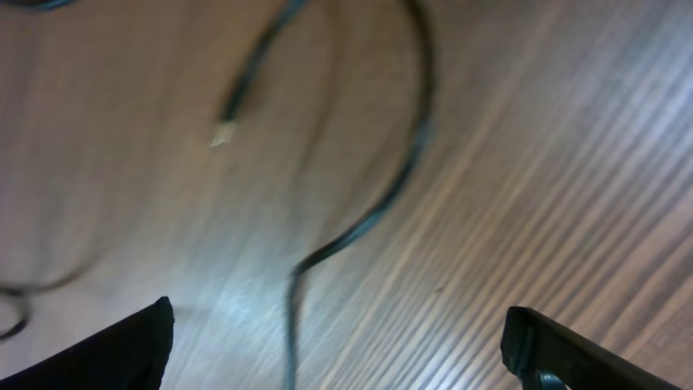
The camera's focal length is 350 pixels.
which one is more distant point (365, 23) or point (79, 271)
A. point (79, 271)
B. point (365, 23)

A.

which one is more distant point (165, 296) or point (465, 277)
A. point (165, 296)
B. point (465, 277)

A.

which one is more distant point (130, 257) or point (267, 115)
A. point (130, 257)
B. point (267, 115)

A.

